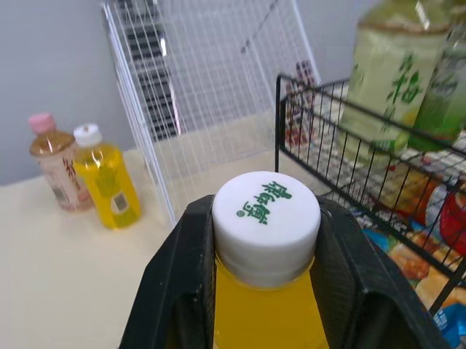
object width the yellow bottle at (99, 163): 5.5 cm
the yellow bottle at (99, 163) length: 15.6 cm
